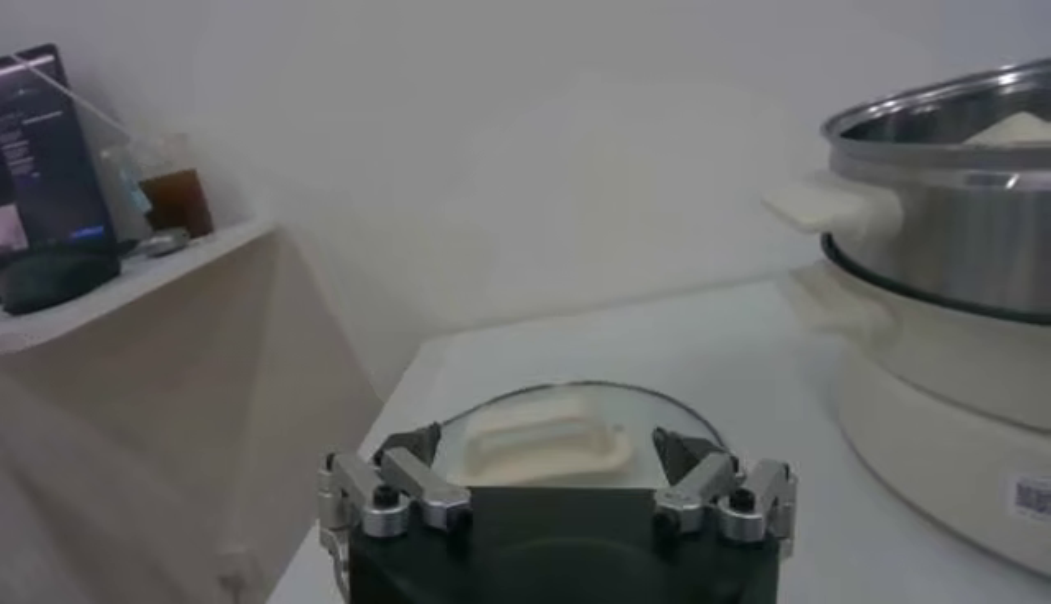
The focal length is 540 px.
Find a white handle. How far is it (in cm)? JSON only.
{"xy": [826, 204], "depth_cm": 27.6}
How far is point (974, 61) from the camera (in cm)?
54.8
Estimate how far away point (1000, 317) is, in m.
0.227
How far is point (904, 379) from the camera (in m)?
0.297
